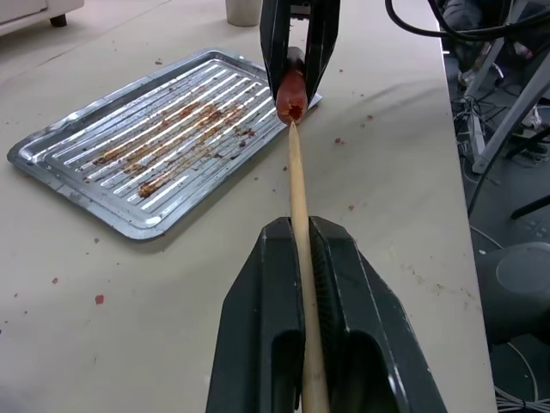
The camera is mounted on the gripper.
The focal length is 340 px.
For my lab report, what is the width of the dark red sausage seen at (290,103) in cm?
I'd put it at 1.5 cm.
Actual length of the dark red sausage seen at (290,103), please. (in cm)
Somewhere around 2.5 cm.
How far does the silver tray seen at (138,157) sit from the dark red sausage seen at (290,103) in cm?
13.4 cm or so.
